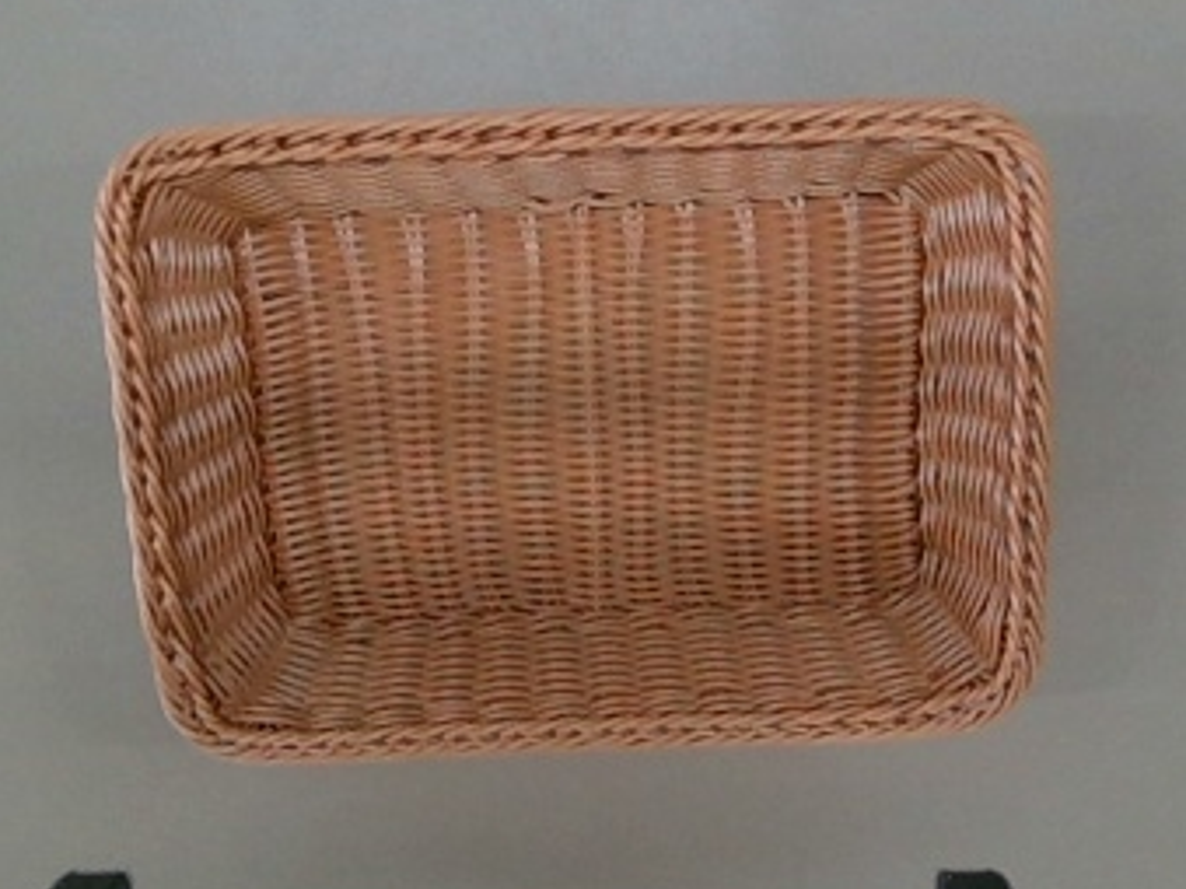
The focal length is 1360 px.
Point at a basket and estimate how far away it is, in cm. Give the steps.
Position in the image: (1005, 411)
Opposite edges: (119, 448), (1046, 411)
Apparent size = sqrt((1046 - 119)**2 + (448 - 411)**2) = 928 px
Real size ~ 34.0 cm
Depth = focal length * real size / apparent size = 1360 * 34.0 / 928 = 49.8 cm
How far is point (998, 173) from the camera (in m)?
0.485
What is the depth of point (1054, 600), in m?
0.583
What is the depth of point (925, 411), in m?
0.556
